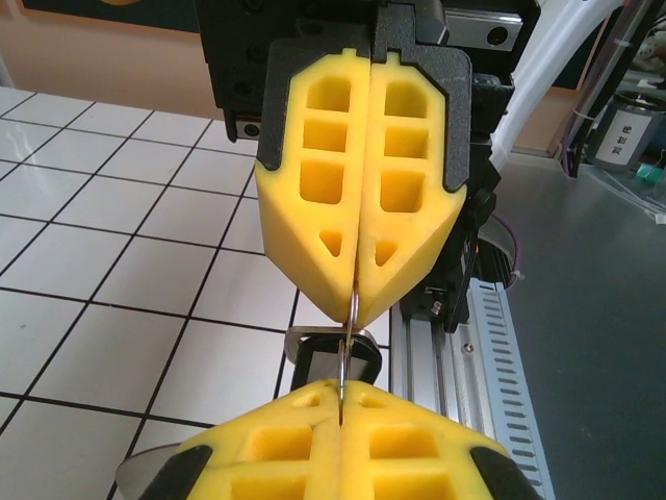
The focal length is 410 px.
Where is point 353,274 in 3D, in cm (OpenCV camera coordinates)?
(0.5, 0.5, 9.0)

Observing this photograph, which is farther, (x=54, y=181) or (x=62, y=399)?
(x=54, y=181)

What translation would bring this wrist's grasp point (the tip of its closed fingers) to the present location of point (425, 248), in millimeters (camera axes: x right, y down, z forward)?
(21, -35, 2)

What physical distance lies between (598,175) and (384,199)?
2.368 ft

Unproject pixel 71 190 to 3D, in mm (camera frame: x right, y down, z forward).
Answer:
(-329, -79, 517)

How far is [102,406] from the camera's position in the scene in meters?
0.331

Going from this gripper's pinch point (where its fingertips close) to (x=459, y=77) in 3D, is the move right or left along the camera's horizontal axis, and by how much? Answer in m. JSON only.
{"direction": "right", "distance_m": 0.031}

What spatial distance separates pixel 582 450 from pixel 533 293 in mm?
175

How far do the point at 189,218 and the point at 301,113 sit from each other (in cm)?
43.7

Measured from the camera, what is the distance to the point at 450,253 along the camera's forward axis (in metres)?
0.449

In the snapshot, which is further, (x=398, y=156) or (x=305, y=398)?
(x=398, y=156)

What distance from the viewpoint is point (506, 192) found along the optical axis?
616 millimetres

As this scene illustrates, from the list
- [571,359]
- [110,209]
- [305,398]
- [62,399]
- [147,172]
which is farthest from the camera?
[147,172]

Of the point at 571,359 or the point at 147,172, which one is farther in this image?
the point at 147,172

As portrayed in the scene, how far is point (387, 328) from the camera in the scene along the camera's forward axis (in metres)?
0.416

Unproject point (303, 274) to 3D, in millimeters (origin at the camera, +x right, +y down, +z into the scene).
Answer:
(-7, 5, 100)

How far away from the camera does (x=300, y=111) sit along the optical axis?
99 mm

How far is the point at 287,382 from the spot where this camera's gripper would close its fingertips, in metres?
0.284

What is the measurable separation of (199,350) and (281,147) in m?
0.322

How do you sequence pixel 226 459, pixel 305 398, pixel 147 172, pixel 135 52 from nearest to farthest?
pixel 226 459
pixel 305 398
pixel 147 172
pixel 135 52

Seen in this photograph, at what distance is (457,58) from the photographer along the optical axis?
106mm

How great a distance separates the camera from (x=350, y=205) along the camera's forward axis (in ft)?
0.308

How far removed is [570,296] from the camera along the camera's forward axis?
18.73 inches

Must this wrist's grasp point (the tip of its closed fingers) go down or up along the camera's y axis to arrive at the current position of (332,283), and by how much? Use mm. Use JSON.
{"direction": "up", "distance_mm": 27}

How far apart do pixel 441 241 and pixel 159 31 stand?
2.389 ft

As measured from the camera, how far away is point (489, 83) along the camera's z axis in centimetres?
13.8

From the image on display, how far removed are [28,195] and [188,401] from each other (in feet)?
1.173
